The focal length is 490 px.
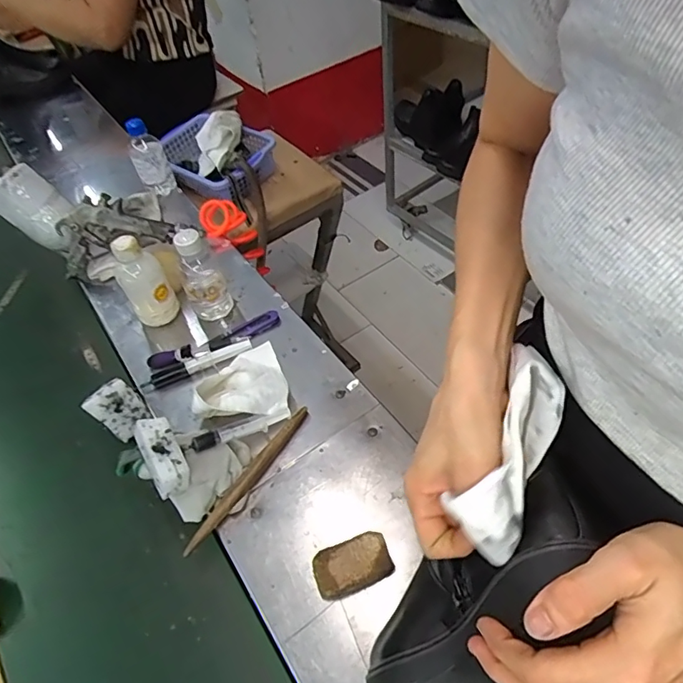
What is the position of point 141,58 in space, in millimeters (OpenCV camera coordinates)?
(-557, -786, 1365)

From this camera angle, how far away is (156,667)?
0.470m

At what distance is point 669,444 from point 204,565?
1.453 ft

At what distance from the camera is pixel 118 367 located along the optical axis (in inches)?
26.37

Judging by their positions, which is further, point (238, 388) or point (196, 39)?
point (196, 39)

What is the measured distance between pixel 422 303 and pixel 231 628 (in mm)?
1444

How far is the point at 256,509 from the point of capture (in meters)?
0.523

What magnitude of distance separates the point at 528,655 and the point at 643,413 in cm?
13.4

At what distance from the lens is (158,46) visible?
4.390 feet

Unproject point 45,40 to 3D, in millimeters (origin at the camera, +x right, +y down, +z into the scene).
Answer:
(-854, -867, 1415)

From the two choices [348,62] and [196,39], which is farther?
[348,62]

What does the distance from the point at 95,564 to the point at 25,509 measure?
119mm

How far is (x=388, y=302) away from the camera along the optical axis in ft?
5.980

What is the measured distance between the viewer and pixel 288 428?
1.859 ft

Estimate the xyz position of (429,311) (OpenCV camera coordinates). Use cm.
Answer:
(31.4, -10.6, 175.5)

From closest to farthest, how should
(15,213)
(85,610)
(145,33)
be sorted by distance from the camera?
(85,610) < (15,213) < (145,33)

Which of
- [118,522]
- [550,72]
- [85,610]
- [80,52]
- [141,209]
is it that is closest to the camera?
[550,72]

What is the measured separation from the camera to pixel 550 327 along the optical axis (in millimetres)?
317

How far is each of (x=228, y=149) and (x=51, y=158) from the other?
516 mm

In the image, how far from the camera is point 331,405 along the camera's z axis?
0.596 meters

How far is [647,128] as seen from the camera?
0.182 metres

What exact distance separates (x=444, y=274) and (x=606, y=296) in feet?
5.650

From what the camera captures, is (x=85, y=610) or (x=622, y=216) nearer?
(x=622, y=216)
